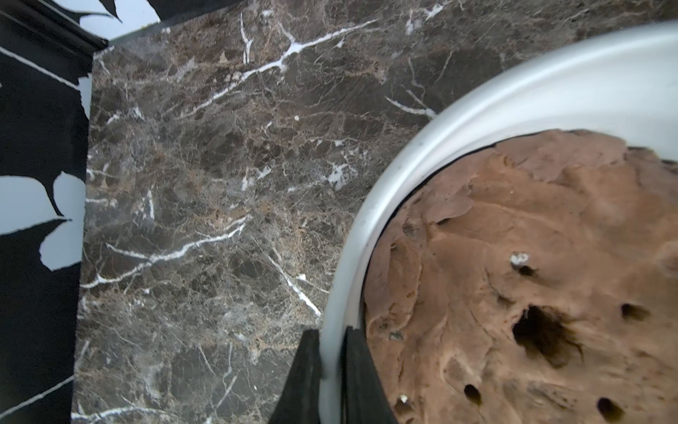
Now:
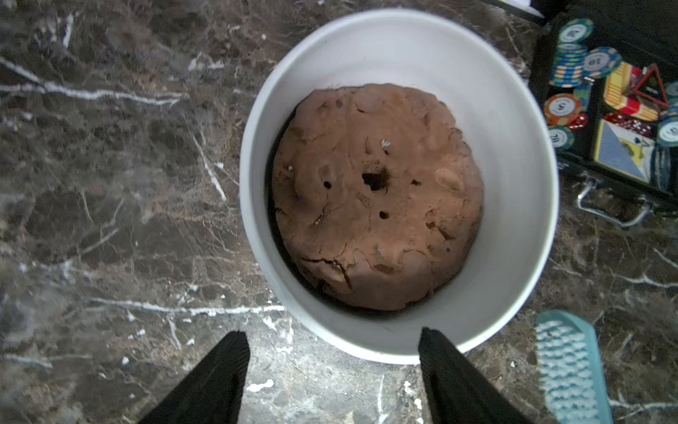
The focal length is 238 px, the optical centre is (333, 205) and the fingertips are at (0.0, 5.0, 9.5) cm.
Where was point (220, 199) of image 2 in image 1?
[315, 315]
